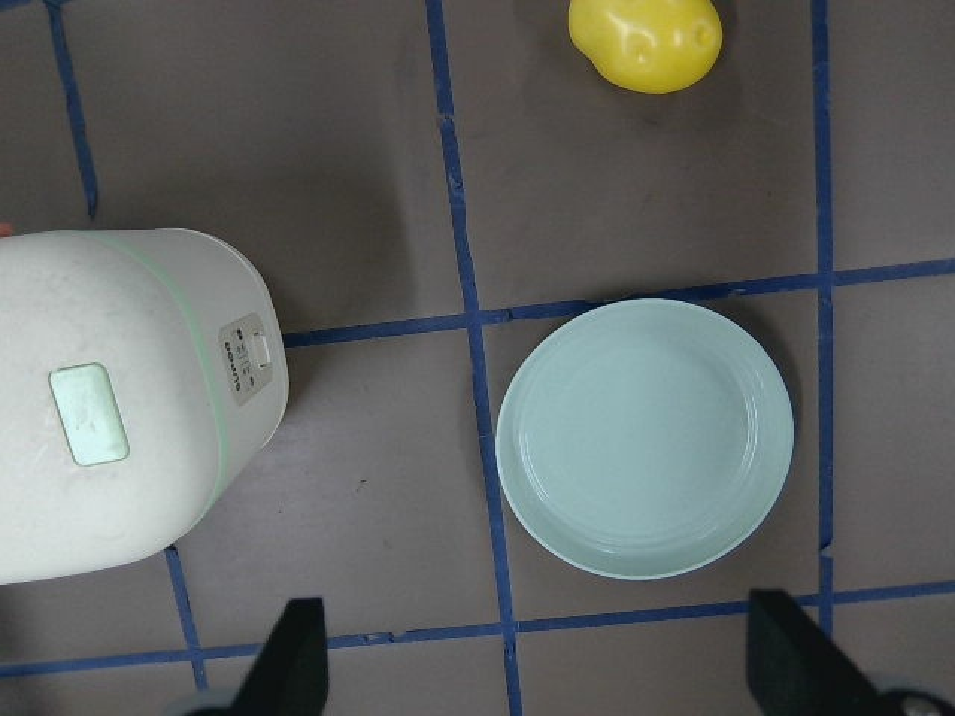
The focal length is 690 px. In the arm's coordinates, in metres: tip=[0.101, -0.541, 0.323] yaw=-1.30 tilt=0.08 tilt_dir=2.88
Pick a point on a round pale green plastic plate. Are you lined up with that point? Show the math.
Round pale green plastic plate: pixel (645, 425)
Where the gripper would land: (517, 372)
Gap right in the picture ~ 0.089 m
Gap up in the picture ~ -0.043 m
Picture right, in the arm's axes = (cos(yaw), sin(yaw)) = (cos(-1.30), sin(-1.30)) = (0.267, -0.964)
Picture up, in the arm's axes = (-sin(yaw), cos(yaw)) = (0.964, 0.267)
Move = gap right * picture right + gap up * picture up = 0.089 * (0.267, -0.964) + (-0.043) * (0.964, 0.267) = (-0.018, -0.097) m
Goal = tip + move = (0.101, -0.541) + (-0.018, -0.097) = (0.083, -0.638) m
Distance to move = sqrt((-0.018)**2 + (-0.097)**2) = 0.099 m
Lined up (within 0.02 m)? 0.099 >= 0.02, so no
